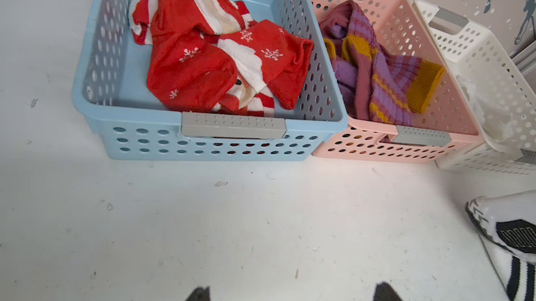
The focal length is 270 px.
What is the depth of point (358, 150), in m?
0.319
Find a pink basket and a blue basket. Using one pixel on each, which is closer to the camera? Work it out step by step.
Pink basket: at (408, 28), depth ≈ 45.8 cm
Blue basket: at (230, 134), depth ≈ 20.8 cm
Compare the depths: 20.8 < 45.8
Closer: blue basket
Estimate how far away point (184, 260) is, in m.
0.222
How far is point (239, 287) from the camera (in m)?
0.228
